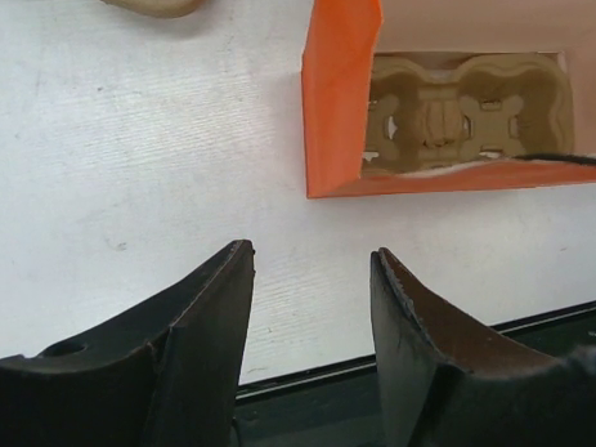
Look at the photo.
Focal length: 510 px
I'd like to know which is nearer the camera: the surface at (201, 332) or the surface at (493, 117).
Between the surface at (201, 332) and the surface at (493, 117), the one that comes first in depth is the surface at (201, 332).

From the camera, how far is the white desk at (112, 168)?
The distance from the camera to the white desk at (112, 168) is 42.5 cm.

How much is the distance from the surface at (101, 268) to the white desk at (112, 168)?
A straight line from the surface at (101, 268) to the white desk at (112, 168) would be 8.4 cm long.

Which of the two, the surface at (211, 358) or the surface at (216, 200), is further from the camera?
Of the surface at (211, 358) and the surface at (216, 200), the one with the larger depth is the surface at (216, 200).

